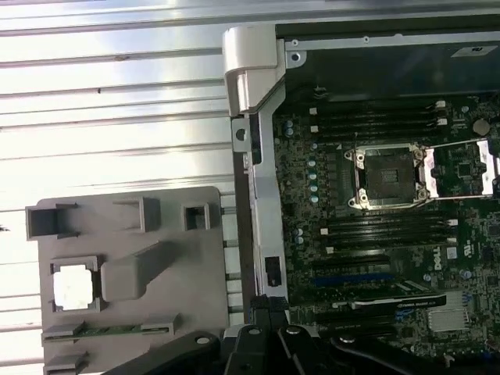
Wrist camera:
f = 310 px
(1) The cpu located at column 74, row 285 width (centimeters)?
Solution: about 4.3 centimeters
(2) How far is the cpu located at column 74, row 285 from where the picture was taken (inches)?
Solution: about 13.6 inches
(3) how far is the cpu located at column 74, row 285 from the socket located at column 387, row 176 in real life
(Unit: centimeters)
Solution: about 38.0 centimeters
